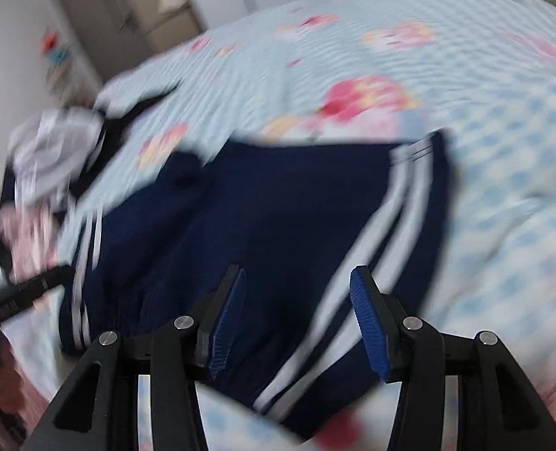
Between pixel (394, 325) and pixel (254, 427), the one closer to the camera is pixel (394, 325).
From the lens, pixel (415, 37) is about 350 mm away.
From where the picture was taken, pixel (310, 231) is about 182 mm away.
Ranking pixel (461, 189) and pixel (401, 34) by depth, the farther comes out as pixel (401, 34).
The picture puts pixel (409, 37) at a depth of 360 mm.
